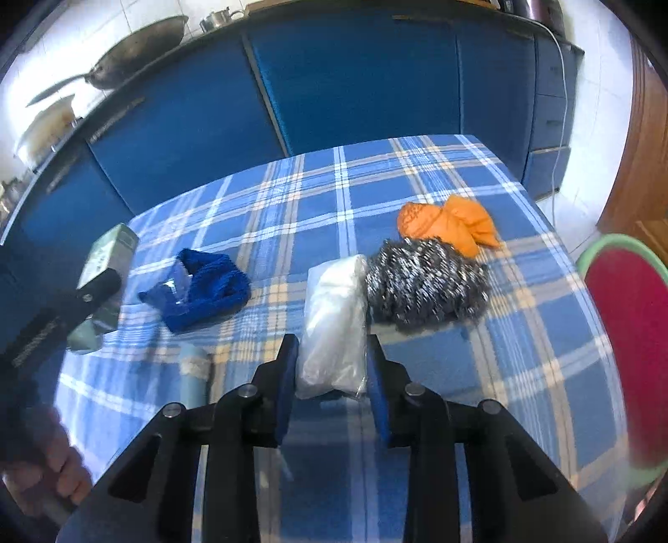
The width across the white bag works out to 1.2 inches.
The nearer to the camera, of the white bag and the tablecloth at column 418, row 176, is the white bag.
